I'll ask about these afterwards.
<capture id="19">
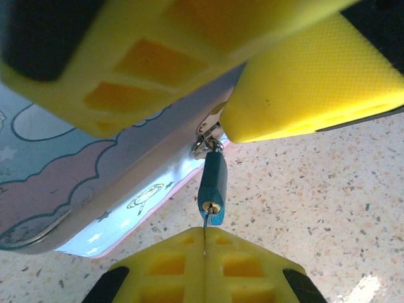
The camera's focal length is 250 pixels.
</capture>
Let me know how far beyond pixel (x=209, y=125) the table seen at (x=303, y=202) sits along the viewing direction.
about 4.3 cm
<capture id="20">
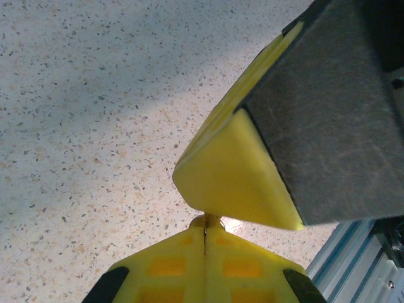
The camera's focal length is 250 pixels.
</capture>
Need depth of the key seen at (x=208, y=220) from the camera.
about 9.1 cm
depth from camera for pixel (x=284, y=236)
about 26.2 cm
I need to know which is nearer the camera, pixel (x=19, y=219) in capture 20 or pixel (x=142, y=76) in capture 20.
pixel (x=19, y=219) in capture 20
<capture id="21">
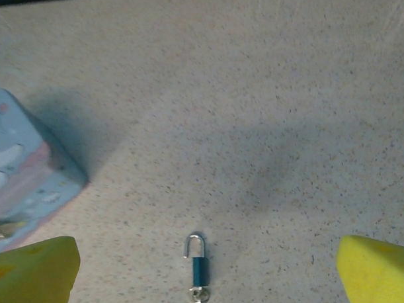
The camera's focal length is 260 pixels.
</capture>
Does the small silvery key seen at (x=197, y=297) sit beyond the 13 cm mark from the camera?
yes
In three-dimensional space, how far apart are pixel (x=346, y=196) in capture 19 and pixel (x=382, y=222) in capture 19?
about 2.5 cm
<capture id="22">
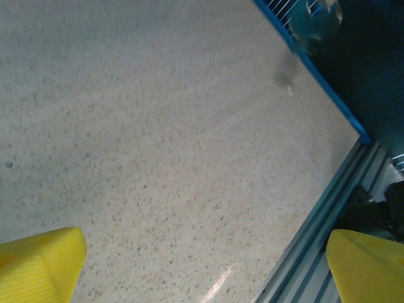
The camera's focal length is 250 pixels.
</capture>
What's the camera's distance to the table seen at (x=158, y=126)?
about 34.1 cm
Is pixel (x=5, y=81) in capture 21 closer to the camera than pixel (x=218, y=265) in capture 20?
no
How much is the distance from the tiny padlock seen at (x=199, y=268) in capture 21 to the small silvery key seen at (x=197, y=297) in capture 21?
about 2.7 cm
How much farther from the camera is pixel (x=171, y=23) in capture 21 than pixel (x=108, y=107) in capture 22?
9.9 cm
